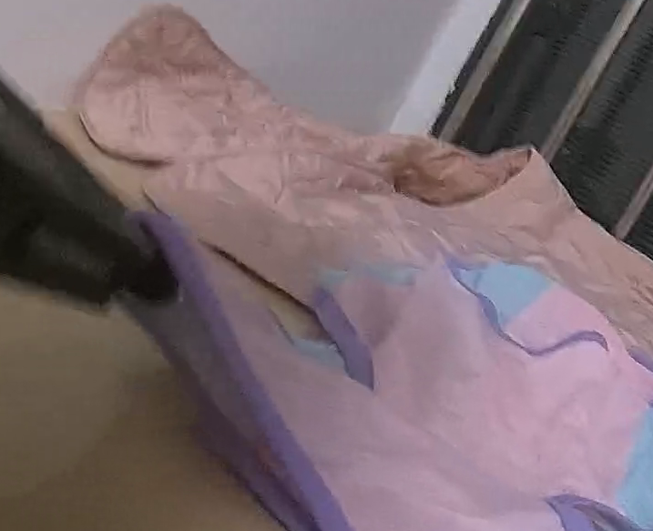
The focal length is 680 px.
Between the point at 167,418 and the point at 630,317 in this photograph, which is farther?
the point at 630,317

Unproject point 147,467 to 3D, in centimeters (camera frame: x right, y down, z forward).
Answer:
(-5.4, 5.6, 18.9)

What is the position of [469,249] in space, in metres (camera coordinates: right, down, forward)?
(0.118, -0.015, 0.563)

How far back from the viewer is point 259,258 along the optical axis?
1.193ft

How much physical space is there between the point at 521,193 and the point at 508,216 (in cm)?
3.6

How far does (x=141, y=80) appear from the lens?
59.7cm

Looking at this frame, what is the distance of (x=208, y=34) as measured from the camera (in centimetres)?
65.1

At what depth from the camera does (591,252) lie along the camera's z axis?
74.8 cm

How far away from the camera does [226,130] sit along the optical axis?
62.9 centimetres

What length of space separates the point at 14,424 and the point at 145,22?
1.556 ft

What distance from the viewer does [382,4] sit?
84.5cm

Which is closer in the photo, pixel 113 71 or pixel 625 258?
pixel 113 71

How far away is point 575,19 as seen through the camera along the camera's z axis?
2.738 feet

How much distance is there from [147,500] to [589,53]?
819 millimetres

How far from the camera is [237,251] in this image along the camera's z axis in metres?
0.364

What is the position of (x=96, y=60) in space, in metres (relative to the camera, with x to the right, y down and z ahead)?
(-0.205, -0.188, 0.559)

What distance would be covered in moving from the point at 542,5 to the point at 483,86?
0.143m

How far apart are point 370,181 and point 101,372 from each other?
0.415 m

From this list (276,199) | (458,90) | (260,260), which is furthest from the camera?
(458,90)

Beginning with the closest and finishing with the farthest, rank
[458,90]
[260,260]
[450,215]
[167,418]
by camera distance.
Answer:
[167,418] < [260,260] < [450,215] < [458,90]

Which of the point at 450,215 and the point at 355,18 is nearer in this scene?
the point at 450,215

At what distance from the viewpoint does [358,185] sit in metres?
0.590

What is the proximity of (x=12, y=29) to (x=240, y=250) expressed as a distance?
0.983ft
